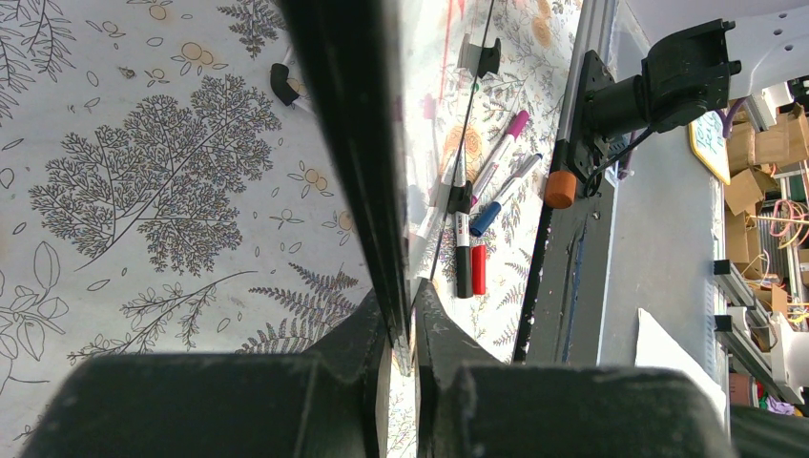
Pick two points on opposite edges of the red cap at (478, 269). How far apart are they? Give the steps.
Actual size ≈ 4.0 cm
Endpoints: (478, 245), (478, 294)
Apparent size = 294 - 245 = 49 px
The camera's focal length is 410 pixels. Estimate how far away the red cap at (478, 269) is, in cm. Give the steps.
Distance from the camera = focal length · actual size / apparent size = 410 · 4.0 / 49 = 33.5 cm
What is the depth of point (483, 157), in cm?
37.9
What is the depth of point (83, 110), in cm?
19.3
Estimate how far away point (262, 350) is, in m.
0.228
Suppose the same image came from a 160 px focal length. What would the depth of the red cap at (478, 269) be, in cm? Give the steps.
Distance from the camera = focal length · actual size / apparent size = 160 · 4.0 / 49 = 13.1 cm
